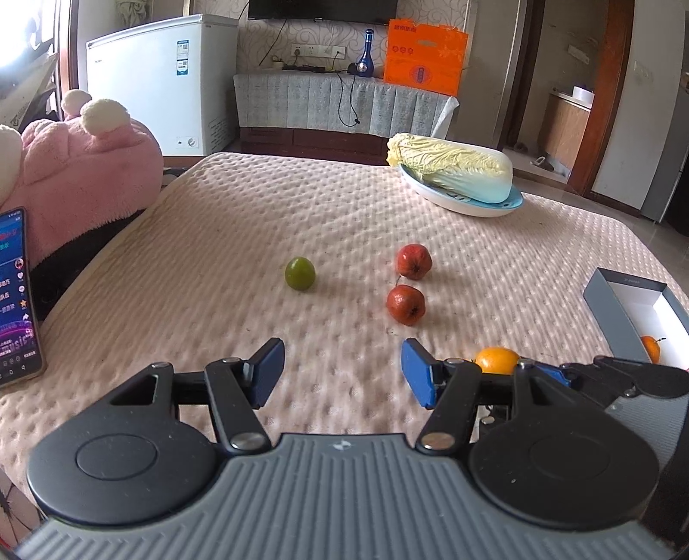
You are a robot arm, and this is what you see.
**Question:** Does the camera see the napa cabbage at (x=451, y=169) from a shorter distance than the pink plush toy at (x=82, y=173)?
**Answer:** No

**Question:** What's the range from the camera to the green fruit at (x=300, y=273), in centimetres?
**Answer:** ~26.8 centimetres

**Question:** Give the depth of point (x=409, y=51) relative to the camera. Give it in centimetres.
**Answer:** ~135.4 centimetres

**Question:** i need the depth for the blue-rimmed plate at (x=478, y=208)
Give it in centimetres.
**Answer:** ~39.9 centimetres

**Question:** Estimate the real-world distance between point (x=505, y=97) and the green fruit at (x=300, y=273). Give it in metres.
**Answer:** ~2.196 metres

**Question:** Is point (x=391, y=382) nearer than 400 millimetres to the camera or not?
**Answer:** Yes

